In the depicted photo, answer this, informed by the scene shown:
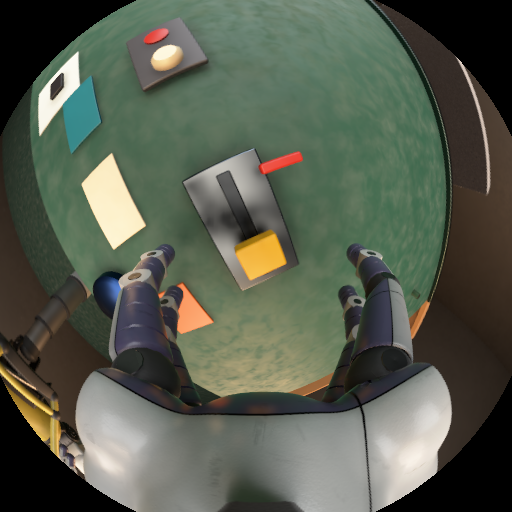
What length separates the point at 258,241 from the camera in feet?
0.629

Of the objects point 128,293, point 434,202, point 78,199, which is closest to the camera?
point 128,293

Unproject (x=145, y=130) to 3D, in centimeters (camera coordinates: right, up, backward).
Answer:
(-15.2, 17.2, -15.3)

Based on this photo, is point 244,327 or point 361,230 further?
point 244,327

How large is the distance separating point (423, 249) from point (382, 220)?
0.954 feet

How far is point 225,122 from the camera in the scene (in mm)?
174

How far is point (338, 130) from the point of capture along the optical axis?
19.6cm

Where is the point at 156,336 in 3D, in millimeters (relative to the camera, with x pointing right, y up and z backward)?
(-44, -35, -60)

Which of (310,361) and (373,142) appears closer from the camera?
(373,142)

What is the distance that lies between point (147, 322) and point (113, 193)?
227mm

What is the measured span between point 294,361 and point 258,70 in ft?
2.131

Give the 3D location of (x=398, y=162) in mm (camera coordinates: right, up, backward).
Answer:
(301, 197, -231)

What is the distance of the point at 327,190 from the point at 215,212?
17.2 centimetres

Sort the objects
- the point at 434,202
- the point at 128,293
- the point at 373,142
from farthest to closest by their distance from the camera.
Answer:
the point at 434,202
the point at 373,142
the point at 128,293

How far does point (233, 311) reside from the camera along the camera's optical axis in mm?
299

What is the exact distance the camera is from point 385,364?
38mm

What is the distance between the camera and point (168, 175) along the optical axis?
189 millimetres

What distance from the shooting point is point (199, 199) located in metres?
0.193

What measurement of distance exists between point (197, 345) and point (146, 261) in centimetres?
27.5

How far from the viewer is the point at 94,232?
0.190 metres

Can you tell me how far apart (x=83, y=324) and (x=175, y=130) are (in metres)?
2.183

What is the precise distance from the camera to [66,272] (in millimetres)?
822

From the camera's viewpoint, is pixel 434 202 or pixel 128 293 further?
pixel 434 202
